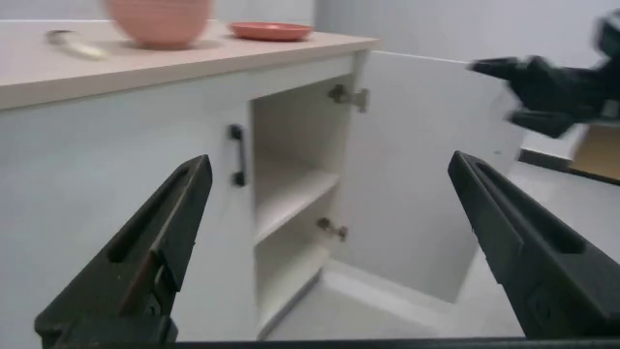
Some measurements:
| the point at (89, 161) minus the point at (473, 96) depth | -14.3 in |
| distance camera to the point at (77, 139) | 12.5 in |
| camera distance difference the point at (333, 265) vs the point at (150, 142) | 30.7 in |
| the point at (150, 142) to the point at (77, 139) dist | 3.2 in |
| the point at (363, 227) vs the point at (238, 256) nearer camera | the point at (238, 256) |
